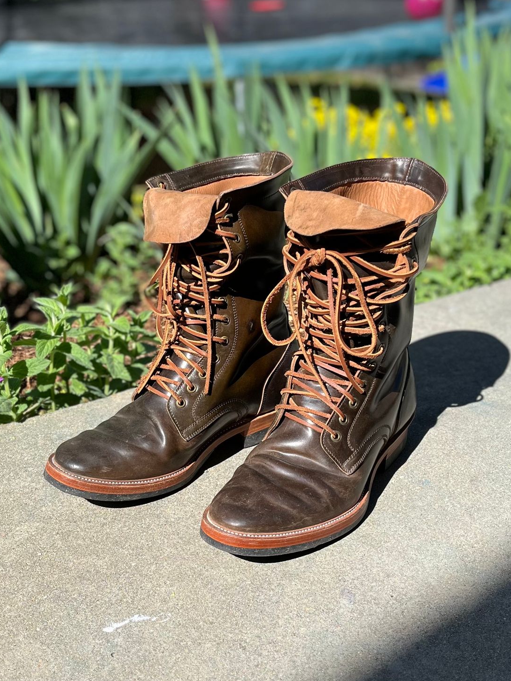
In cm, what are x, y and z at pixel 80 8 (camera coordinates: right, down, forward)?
(-163, -309, 733)

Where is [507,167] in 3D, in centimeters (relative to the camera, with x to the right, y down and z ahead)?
(85, -58, 267)

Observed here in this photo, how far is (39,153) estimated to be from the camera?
2745 millimetres

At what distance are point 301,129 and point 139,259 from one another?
0.72 m

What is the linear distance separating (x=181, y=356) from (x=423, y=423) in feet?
1.68

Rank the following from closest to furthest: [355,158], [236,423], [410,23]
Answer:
[236,423], [355,158], [410,23]

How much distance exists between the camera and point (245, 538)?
1.14m

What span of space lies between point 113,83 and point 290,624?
84.2 inches

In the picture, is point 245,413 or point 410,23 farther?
point 410,23

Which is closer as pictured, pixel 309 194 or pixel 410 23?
pixel 309 194

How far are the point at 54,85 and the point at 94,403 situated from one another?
3570 millimetres

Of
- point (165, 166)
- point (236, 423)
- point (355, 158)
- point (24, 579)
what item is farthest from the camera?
point (165, 166)

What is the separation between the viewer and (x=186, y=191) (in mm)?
1401

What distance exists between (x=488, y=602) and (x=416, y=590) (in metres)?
0.10

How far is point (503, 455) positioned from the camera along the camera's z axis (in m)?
1.45

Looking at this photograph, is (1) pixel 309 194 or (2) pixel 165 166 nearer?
(1) pixel 309 194

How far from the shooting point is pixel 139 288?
2.75 m

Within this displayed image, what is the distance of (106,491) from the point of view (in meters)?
1.28

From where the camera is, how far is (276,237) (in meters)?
1.42

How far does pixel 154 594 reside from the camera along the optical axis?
1147 mm

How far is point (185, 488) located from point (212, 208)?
486 mm

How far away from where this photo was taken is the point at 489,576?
45.8 inches

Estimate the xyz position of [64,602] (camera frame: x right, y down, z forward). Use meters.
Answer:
(-0.28, 0.38, 1.14)
